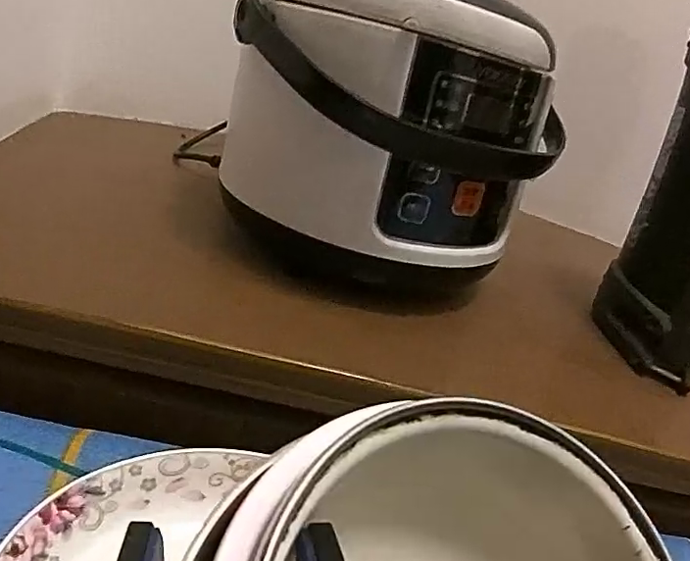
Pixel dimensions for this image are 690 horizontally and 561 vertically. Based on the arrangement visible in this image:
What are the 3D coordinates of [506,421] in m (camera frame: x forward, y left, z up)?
(0.128, -0.037, -0.030)

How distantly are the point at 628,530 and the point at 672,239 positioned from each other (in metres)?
0.34

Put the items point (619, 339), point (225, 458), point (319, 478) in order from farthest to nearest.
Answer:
point (619, 339)
point (225, 458)
point (319, 478)

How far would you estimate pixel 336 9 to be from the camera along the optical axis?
0.998 ft

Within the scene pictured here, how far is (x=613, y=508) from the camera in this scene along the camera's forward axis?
0.13 metres

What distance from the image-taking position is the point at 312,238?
1.163ft

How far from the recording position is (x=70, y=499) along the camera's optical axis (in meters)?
0.19

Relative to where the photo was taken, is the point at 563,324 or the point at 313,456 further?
the point at 563,324

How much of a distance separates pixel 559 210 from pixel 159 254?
0.51 meters

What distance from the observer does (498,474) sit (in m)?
0.13

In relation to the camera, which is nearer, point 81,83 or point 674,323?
point 674,323

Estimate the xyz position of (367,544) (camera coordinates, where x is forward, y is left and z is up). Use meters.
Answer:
(0.132, -0.007, -0.061)

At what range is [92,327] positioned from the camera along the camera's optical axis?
293mm

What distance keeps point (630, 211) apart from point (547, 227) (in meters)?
0.13

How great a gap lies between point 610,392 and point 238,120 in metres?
0.30

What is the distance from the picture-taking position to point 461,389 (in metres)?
0.33

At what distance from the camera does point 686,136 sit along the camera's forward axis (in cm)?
38.7

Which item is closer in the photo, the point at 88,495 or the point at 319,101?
the point at 88,495

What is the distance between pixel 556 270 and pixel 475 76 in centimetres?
28.2

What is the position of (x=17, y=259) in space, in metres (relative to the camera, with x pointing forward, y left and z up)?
(0.324, 0.194, 0.018)

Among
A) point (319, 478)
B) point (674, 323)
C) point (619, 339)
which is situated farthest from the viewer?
point (619, 339)

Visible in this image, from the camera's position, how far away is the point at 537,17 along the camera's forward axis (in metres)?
0.60

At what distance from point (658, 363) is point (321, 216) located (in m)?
0.28
